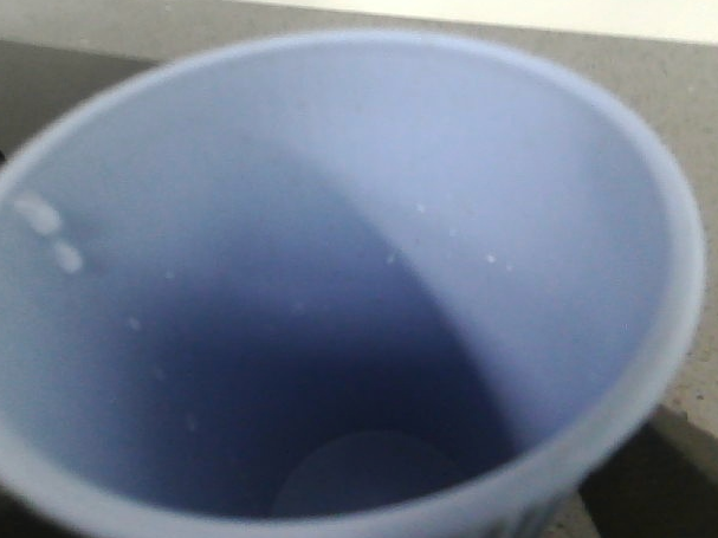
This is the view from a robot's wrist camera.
Input: Compute the depth of the spot at pixel 284,188 in camera coordinates. Report lengths in cm. Leave out the unit.
Output: 12.0
Input: Compute the depth of the spot at pixel 627,239 in camera coordinates. Report lengths in cm. Leave out the unit.
Output: 8.4
Input: Compute the depth of the spot at pixel 638,310 in camera coordinates. Report lengths in cm. Leave out the unit.
Output: 7.7
Input: Compute the depth of the spot at pixel 715,289 in camera coordinates. Report lengths in cm. Leave out the unit.
Output: 19.4
Input: Compute the depth of the spot at pixel 222,266 in camera coordinates. Report lengths in cm. Leave out the unit.
Output: 11.8
Input: Compute the depth of the spot at pixel 605,331 in camera coordinates. Report lengths in cm. Leave out the unit.
Output: 8.9
Input: please estimate depth for the spot at pixel 444,351
Report lengths in cm. Leave out the unit.
Output: 14.0
Input: How far are the spot at pixel 605,331 and the spot at pixel 715,289 from each other, in cm? Leave out the unit.
Output: 13.4
